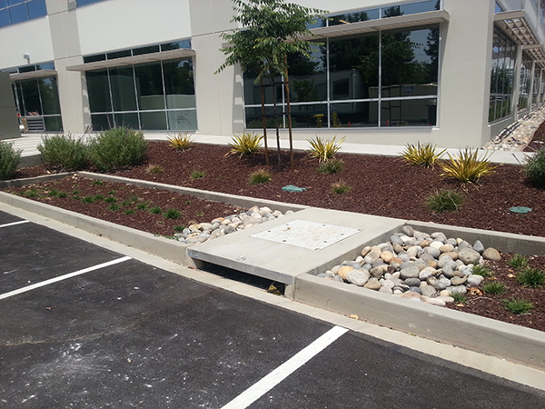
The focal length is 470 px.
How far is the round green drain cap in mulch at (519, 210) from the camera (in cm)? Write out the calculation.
Edge pixels: (509, 209), (532, 209)
Real size ~ 35.5 cm
Size in the image = 532 - 509 = 23 px
Distance = focal length * real size / size in the image = 470 * 35.5 / 23 = 725.4 cm
